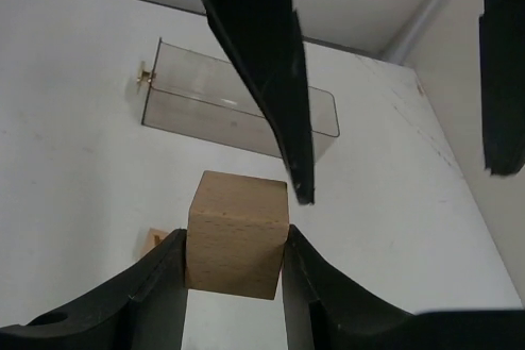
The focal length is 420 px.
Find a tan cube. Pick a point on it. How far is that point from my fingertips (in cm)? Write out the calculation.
Where the fingertips would meet: pixel (236, 237), depth ≈ 14.9 cm
Tan cube: pixel (238, 225), depth ≈ 12.7 cm
Ahead = object depth - fingertip depth = 12.7 - 14.9 = -2.2 cm
Right of the fingertips ≈ 0.2 cm
Down from the fingertips ≈ -0.7 cm
Distance = √(ahead² + right² + down²) = √((-2.2)² + 0.2² + (-0.7)²) = 2.3 cm
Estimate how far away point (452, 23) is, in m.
0.68
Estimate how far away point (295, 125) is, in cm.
12.4
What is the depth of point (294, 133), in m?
0.13
